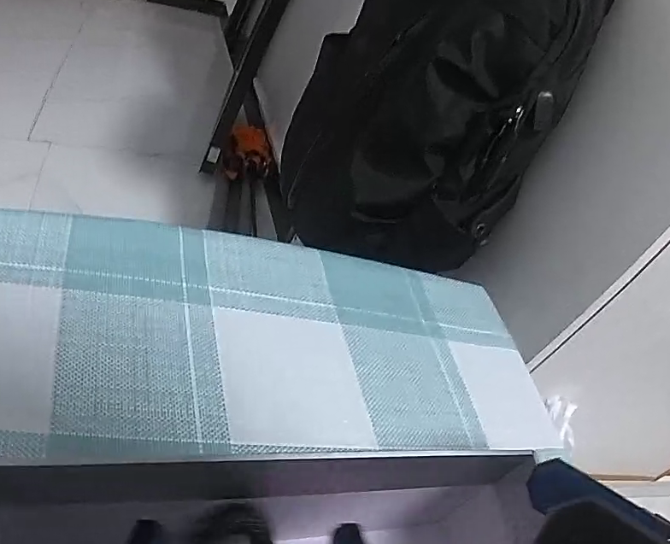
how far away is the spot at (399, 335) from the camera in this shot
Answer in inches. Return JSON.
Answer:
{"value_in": 11.6}
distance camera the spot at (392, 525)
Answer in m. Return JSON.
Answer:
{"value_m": 0.190}
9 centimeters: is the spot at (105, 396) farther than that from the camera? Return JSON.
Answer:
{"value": true}
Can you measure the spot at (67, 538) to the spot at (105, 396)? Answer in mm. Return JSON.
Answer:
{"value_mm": 67}
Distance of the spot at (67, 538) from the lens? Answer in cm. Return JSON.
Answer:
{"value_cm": 12.3}
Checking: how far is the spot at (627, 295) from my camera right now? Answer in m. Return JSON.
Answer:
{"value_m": 0.423}
